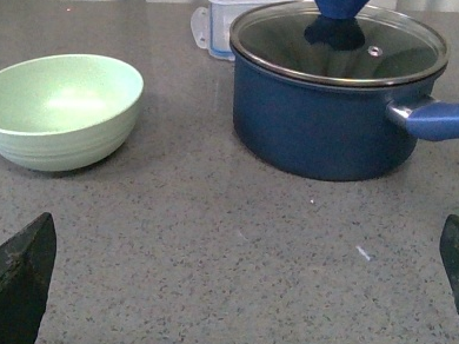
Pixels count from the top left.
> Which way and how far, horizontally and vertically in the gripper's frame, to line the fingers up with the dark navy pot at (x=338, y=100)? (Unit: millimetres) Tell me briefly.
Move 83 mm to the right and 75 mm down.
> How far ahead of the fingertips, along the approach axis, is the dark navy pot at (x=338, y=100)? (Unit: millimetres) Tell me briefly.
About 201 mm, forward only.
